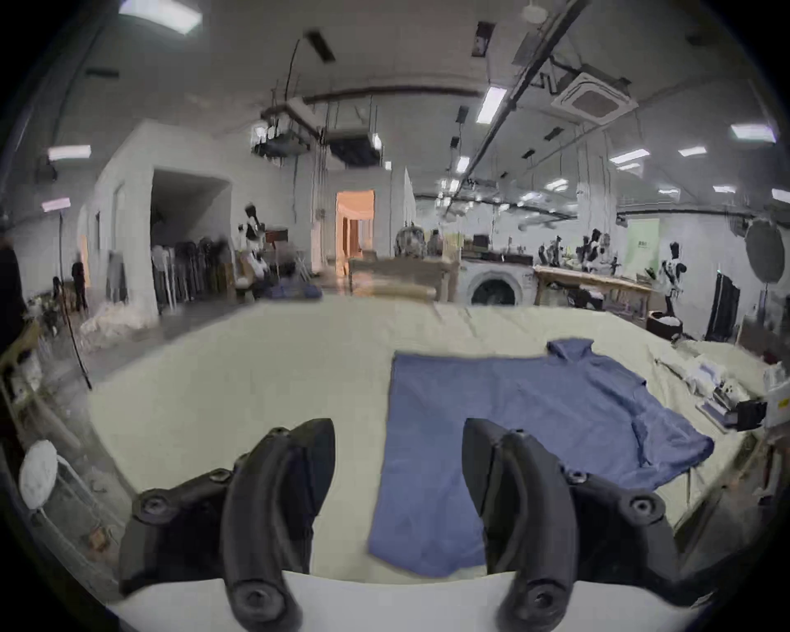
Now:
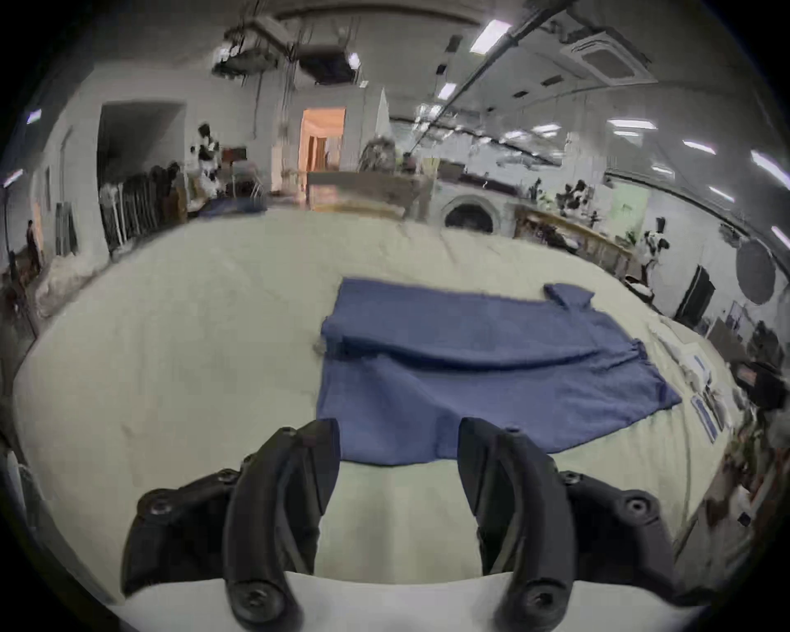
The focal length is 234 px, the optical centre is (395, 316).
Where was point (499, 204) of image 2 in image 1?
[519, 275]
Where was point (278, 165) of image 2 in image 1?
[317, 248]
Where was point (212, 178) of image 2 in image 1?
[259, 258]
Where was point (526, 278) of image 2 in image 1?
[533, 338]
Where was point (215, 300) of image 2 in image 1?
[306, 362]
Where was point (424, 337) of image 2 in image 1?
[449, 384]
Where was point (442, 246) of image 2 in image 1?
[464, 320]
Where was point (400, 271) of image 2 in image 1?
[433, 344]
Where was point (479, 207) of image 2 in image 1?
[501, 281]
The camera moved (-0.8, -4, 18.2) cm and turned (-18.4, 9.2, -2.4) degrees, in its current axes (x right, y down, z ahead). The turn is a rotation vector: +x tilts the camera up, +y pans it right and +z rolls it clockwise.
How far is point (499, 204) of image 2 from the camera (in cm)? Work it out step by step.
Same point in image 1: (519, 275)
Lens distortion: too large to triangulate
Depth by eye ~ 134.4 cm
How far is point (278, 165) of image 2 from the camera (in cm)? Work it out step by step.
Same point in image 1: (317, 248)
Lens distortion: too large to triangulate
Depth by eye ~ 465.3 cm
